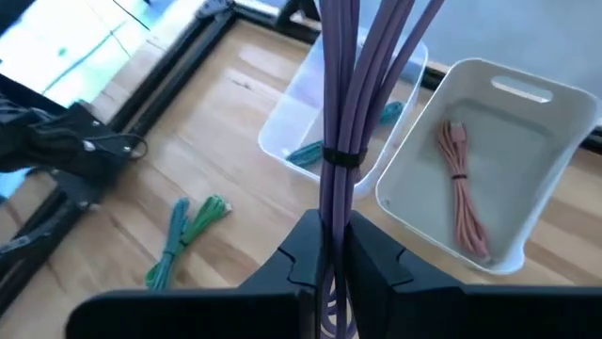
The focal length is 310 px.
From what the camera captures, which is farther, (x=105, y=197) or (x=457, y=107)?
(x=105, y=197)

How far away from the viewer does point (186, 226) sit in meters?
0.430

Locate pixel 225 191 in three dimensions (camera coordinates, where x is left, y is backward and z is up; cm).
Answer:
(11.9, -44.6, -3.2)

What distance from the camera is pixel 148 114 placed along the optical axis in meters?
0.527

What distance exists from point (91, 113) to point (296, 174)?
1.468 feet

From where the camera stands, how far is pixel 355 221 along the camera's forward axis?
0.305ft

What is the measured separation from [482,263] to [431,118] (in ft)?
0.549

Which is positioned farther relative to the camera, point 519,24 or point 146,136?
point 519,24

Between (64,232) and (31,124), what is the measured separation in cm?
18.9

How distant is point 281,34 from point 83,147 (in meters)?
0.367

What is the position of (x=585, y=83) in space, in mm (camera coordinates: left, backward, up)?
(-1071, -1159, 331)

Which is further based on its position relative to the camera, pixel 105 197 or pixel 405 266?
pixel 105 197

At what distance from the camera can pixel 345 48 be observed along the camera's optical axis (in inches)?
3.21

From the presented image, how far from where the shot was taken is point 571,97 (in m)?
0.288

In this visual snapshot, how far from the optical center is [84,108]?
1.731 ft

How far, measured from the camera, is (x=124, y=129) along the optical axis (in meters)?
0.531

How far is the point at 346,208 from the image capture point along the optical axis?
9.2 centimetres
